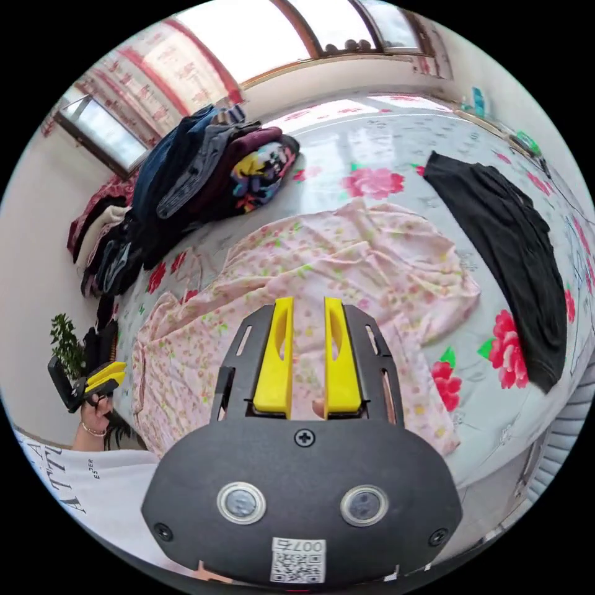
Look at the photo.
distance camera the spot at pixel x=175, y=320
42 centimetres
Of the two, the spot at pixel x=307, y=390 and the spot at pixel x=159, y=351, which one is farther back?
The spot at pixel x=159, y=351
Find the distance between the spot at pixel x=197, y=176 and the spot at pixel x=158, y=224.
28 centimetres
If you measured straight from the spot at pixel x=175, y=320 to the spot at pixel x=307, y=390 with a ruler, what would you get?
41 centimetres
